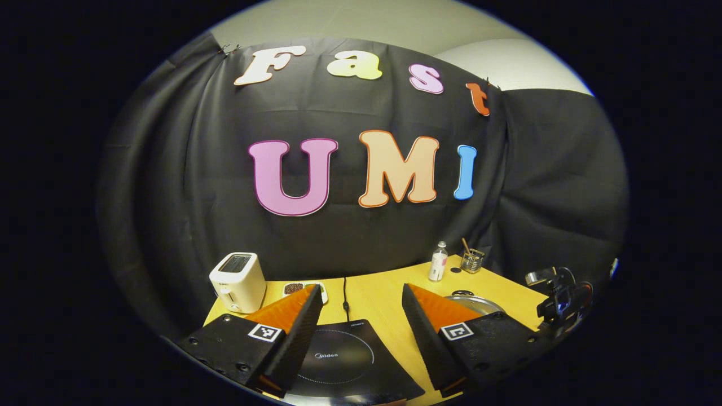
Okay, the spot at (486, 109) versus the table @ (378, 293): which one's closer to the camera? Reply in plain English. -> Should be the table @ (378, 293).
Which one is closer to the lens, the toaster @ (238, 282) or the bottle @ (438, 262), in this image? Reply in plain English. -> The toaster, it seems.
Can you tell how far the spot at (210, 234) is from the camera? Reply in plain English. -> I'd estimate 0.51 meters.
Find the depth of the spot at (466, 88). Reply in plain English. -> Estimated at 0.68 meters.
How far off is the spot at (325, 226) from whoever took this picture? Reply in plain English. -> 0.64 meters or so.
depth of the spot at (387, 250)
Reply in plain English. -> Looks like 0.74 meters.
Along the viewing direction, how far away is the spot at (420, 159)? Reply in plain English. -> Somewhere near 0.67 meters.
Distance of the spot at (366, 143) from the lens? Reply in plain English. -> About 0.59 meters from the camera.
